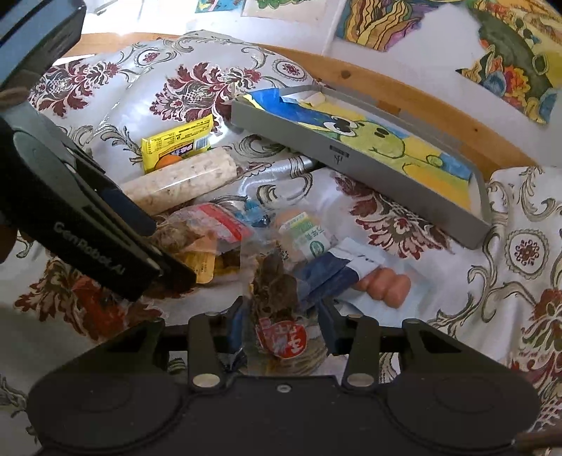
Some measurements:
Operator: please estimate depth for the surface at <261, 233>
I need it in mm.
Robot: 210 mm
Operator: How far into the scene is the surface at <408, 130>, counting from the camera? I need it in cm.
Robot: 41.9 cm
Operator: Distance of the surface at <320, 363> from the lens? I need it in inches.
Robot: 5.4 in
